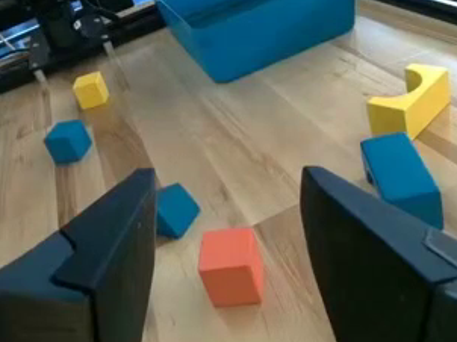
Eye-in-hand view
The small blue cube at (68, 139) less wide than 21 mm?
No.
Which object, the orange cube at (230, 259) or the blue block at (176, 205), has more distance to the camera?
The farther one is the blue block.
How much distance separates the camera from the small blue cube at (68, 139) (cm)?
It's 45.8 cm away.
